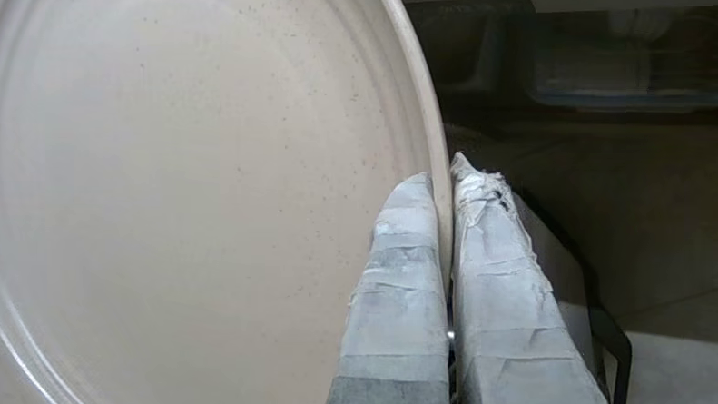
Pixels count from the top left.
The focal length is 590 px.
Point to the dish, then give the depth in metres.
<159, 191>, 0.184 m
